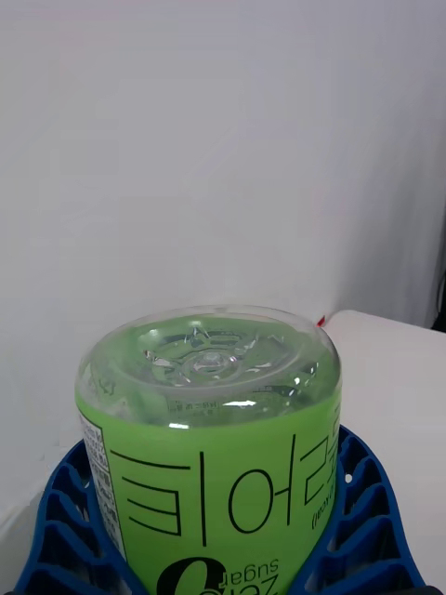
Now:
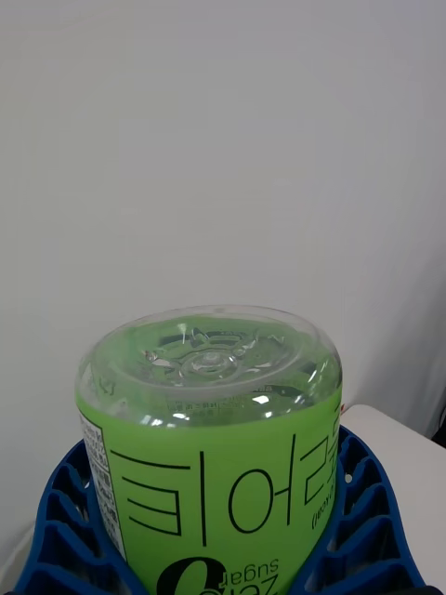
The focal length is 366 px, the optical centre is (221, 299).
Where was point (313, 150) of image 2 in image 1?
[178, 34]
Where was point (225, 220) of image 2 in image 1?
[92, 147]
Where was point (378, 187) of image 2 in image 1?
[278, 62]
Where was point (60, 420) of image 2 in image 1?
out of view
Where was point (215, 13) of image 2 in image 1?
out of view
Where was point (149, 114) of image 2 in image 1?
out of view
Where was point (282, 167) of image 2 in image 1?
[145, 65]
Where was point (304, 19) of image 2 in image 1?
out of view
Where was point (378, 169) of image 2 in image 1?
[271, 40]
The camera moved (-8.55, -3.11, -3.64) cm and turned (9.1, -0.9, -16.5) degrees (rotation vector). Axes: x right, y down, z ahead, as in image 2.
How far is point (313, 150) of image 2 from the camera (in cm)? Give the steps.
In image 1: (178, 34)
Lens distortion: small
With the camera's turn undone = (178, 34) rotated by (-9.1, 0.9, 16.5) degrees = (249, 113)
Disparity in x = 249 - 313 = -64 px
Pixels from centre = 249 - 221 = 28 px
Depth = (focal length * move right - pixels from centre * move ahead) / disparity = (366 * (-8.55) - 28 * (-3.64)) / (-64) = (-3129.3 - (-101.92)) / (-64) = -3027.38 / (-64) = 47.3 cm
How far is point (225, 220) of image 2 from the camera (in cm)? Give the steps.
In image 1: (92, 147)
Lens distortion: small
With the camera's turn undone = (92, 147) rotated by (-9.1, 0.9, 16.5) degrees = (143, 184)
Disparity in x = 143 - 225 = -82 px
Pixels from centre = 143 - 221 = -78 px
Depth = (focal length * move right - pixels from centre * move ahead) / disparity = (366 * (-8.55) - (-78) * (-3.64)) / (-82) = (-3129.3 - 283.92) / (-82) = -3413.22 / (-82) = 41.6 cm
